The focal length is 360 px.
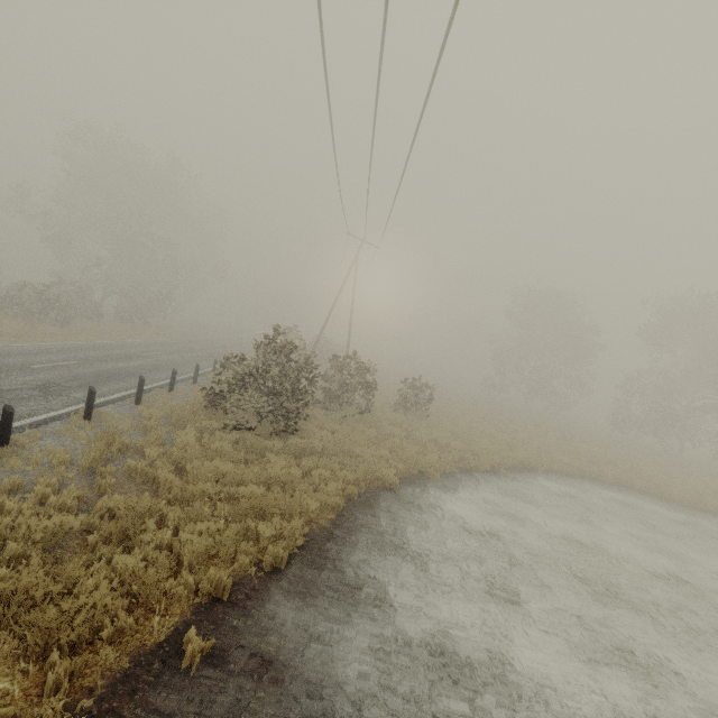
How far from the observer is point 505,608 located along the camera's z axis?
7027 mm

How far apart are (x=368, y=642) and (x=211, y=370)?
61.9 ft

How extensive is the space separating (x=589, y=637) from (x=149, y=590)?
25.5 feet

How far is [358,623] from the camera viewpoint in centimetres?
575

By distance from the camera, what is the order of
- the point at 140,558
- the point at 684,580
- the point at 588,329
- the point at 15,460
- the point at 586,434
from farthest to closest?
the point at 588,329, the point at 586,434, the point at 684,580, the point at 15,460, the point at 140,558

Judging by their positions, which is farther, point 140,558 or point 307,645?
point 140,558

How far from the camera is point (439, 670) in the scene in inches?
208

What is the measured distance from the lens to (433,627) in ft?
19.9

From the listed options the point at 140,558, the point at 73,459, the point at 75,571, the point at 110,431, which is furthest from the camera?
the point at 110,431

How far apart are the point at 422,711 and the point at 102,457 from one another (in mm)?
7603

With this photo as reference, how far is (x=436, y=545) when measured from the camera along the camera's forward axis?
866 centimetres

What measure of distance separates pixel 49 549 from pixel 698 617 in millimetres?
13323

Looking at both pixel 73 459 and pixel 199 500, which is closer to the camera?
pixel 199 500

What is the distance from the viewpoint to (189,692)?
13.5 feet

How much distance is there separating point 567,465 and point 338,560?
1688 cm

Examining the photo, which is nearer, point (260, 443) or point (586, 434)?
point (260, 443)

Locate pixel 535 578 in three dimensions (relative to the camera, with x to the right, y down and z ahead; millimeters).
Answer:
(4118, 5112, 8367)

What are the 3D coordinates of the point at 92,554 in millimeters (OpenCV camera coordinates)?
(-4117, 3025, 5547)

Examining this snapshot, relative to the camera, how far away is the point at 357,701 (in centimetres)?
453

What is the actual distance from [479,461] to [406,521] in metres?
6.86

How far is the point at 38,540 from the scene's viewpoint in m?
5.35
